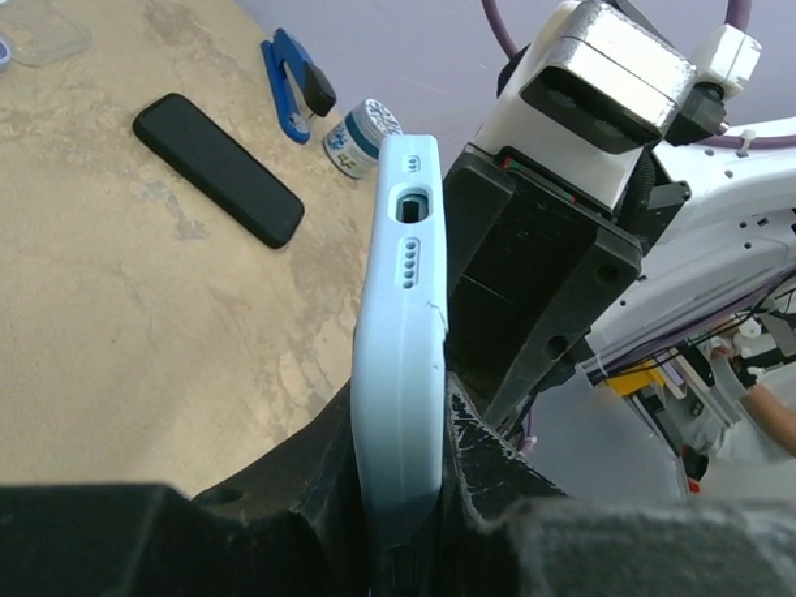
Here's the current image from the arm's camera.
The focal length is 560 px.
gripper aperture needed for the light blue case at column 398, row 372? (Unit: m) 0.012
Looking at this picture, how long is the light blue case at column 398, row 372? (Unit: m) 0.078
